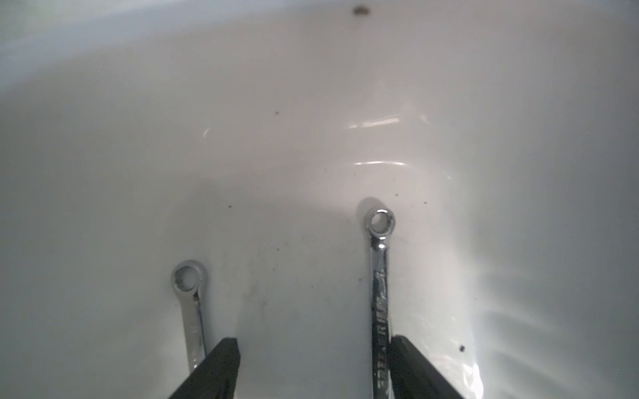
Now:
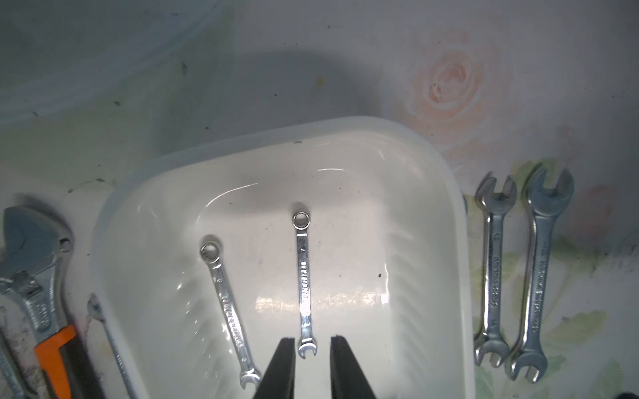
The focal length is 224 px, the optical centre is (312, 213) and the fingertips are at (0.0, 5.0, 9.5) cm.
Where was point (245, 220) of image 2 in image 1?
[247, 234]
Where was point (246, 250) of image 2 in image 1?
[243, 282]
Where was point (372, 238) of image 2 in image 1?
[449, 280]
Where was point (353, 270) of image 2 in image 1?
[416, 333]
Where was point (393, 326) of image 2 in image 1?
out of view
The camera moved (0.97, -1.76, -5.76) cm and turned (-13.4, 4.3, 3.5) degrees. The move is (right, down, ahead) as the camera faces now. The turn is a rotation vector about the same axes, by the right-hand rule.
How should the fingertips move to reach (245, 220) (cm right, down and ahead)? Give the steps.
Match in image 1: (247, 234)
Lens distortion: small
Without the rotation = (247, 234) rotated by (13.4, -4.3, -3.5) degrees = (228, 186)
Shift in y = 186 - 220 = -34 px
Pixels from centre = 186 - 213 = -27 px
Depth = (focal length * move down - pixels from centre * move ahead) / shift = (224 * (-1.76) - (-27) * (-5.76)) / (-34) = (-394.24 - 155.52) / (-34) = -549.76 / (-34) = 16.2 cm
Right of the camera = (x - centre x) * depth / focal length = (245 - 312) * 16.2 / 224 = -4.8 cm
Down from the camera = (y - centre y) * depth / focal length = (220 - 213) * 16.2 / 224 = 0.5 cm
Offset = (right, down, depth) - fingertips = (-4.8, 0.5, 16.2) - (0.0, 5.0, 9.5) = (-4.8, -4.5, 6.7) cm
Would closing now pinch that exact spot? no
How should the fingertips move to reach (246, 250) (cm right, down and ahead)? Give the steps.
Match in image 1: (243, 282)
Lens distortion: small
Without the rotation = (243, 282) rotated by (13.4, -4.3, -3.5) degrees = (230, 233)
Shift in y = 233 - 250 = -17 px
Pixels from centre = 233 - 213 = 20 px
Depth = (focal length * move down - pixels from centre * move ahead) / shift = (224 * (-1.76) - 20 * (-5.76)) / (-17) = (-394.24 - (-115.2)) / (-17) = -279.04 / (-17) = 16.4 cm
Right of the camera ≈ -4.8 cm
Down from the camera ≈ 2.5 cm
Offset = (right, down, depth) - fingertips = (-4.8, 2.5, 16.4) - (0.0, 5.0, 9.5) = (-4.8, -2.5, 6.9) cm
Would closing now pinch that exact spot? no
